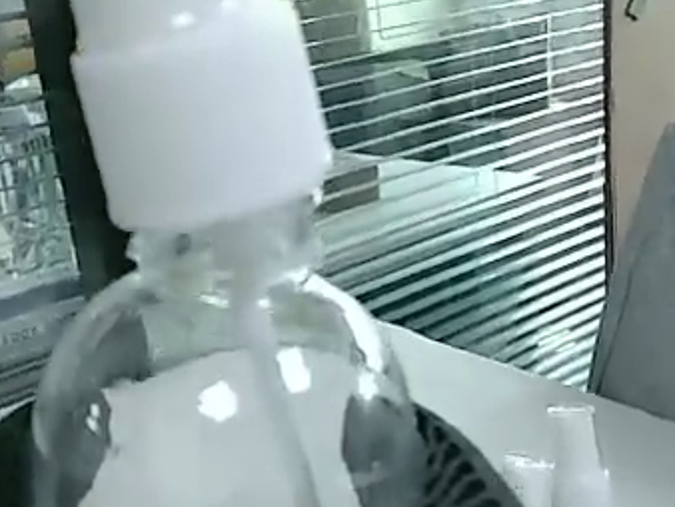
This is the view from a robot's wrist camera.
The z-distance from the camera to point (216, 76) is 9 cm.
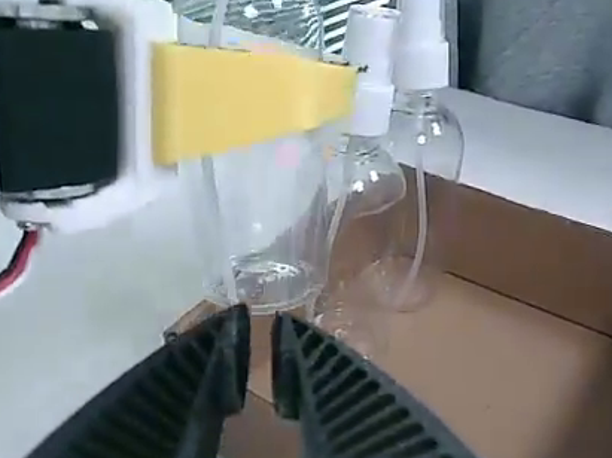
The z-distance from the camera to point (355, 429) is 10 cm.
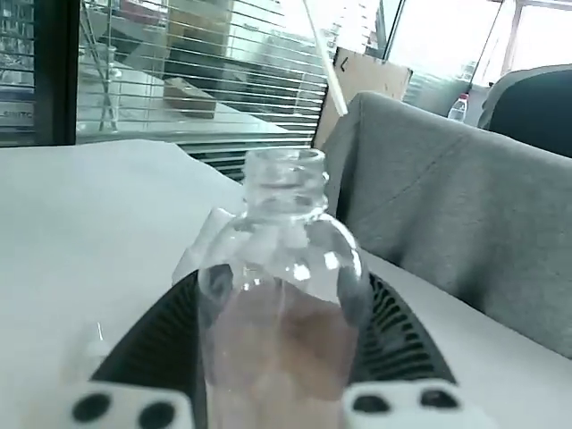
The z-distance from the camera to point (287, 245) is 10 cm.
